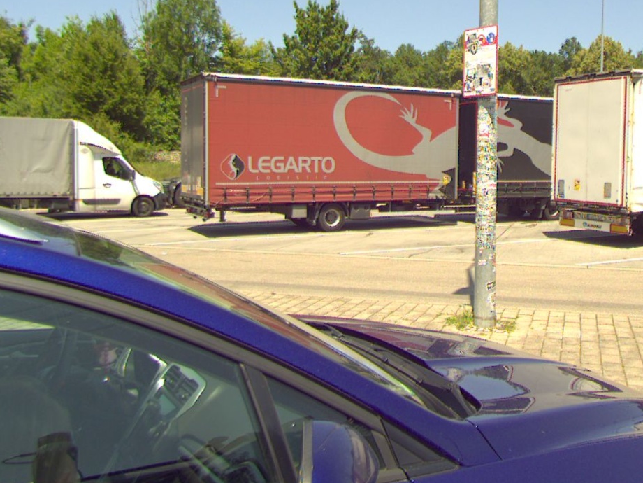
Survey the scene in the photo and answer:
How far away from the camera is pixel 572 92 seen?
16398mm

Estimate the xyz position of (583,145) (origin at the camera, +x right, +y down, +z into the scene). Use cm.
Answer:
(640, -223, 1610)

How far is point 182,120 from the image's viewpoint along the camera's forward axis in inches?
748

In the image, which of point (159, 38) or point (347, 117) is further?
point (159, 38)

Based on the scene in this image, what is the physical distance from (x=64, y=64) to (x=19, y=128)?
1875 centimetres

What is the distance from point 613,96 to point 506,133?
6333 mm

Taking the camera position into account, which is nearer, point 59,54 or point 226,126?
point 226,126

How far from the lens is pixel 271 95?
1814 centimetres

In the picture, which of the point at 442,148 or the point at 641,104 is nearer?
the point at 641,104

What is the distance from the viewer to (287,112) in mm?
18403

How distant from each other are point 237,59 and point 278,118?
24.8 m

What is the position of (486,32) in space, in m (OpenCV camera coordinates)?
(1.52, -1.86, 6.14)

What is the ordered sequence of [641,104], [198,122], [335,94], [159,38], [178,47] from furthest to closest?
[159,38]
[178,47]
[335,94]
[198,122]
[641,104]

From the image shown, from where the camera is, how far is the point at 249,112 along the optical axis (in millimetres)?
17944

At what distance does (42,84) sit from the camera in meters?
40.4

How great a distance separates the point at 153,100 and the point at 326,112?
2284cm

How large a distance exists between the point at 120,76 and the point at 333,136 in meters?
22.3

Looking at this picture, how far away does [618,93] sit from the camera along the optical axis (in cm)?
1468

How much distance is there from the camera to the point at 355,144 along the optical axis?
19.3m

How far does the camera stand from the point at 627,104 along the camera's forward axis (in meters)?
15.0

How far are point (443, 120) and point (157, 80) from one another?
28965mm

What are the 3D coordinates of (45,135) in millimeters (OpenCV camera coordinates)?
(-8668, -3276, 22738)

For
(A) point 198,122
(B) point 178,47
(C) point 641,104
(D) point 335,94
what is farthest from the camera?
(B) point 178,47
